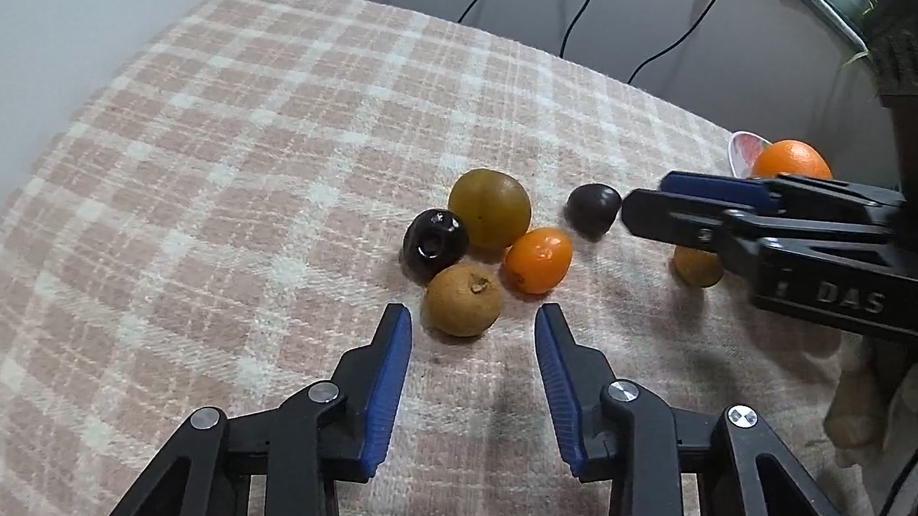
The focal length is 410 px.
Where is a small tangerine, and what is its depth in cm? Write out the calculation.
Position in the image: (538, 260)
Edge pixels: (510, 289), (566, 233)
Size in the image = √((566 - 510)² + (289 - 233)²) = 79 px
Real size ≈ 3.1 cm
Distance = focal length · real size / size in the image = 410 · 3.1 / 79 = 16.1 cm
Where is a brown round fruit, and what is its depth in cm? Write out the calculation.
Position in the image: (461, 310)
Edge pixels: (427, 287), (501, 312)
Size in the image = √((501 - 427)² + (312 - 287)²) = 78 px
Real size ≈ 2.6 cm
Distance = focal length · real size / size in the image = 410 · 2.6 / 78 = 13.7 cm
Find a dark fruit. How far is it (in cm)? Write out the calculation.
Position in the image: (434, 244)
Edge pixels: (402, 263), (460, 222)
Size in the image = √((460 - 402)² + (263 - 222)²) = 71 px
Real size ≈ 2.6 cm
Distance = focal length · real size / size in the image = 410 · 2.6 / 71 = 15.0 cm
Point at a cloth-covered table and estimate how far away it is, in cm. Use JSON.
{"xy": [230, 140], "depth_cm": 16.1}
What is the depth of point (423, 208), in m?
0.171
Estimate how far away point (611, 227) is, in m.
0.200
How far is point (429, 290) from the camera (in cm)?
13.2
